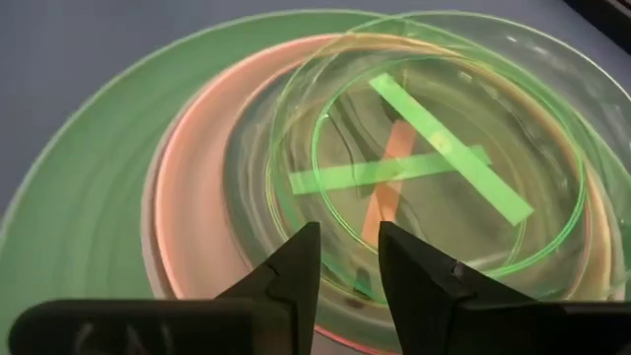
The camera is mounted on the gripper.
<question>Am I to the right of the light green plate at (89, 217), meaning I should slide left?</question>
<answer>yes</answer>
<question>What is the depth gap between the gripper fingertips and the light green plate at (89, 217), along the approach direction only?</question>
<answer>approx. 1.0 inches</answer>
